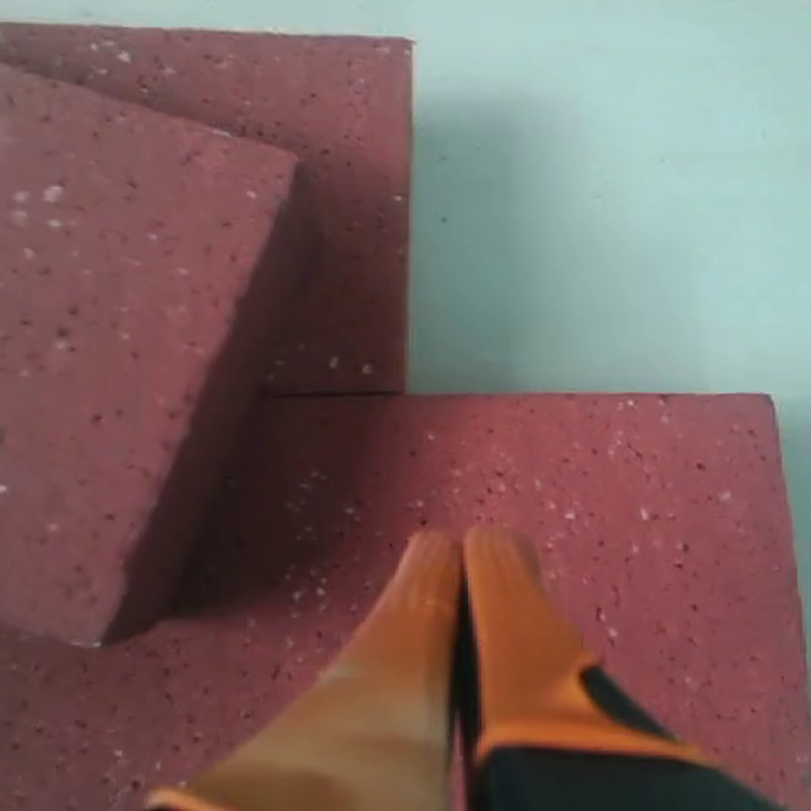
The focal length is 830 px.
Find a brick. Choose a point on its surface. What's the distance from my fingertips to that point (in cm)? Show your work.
Where the fingertips would meet: at (467, 591), depth ~ 12.0 cm
Brick: at (122, 244), depth ~ 18.7 cm
Ahead = object depth - fingertip depth = 18.7 - 12.0 = 6.7 cm
Right of the fingertips ~ -7.7 cm
Down from the fingertips ~ -6.0 cm
Total distance = sqrt(ahead**2 + right**2 + down**2) = sqrt(6.7**2 + (-7.7)**2 + (-6.0)**2) = 11.8 cm
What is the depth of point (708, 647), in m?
0.22
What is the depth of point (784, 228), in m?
0.31
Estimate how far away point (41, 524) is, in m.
0.17
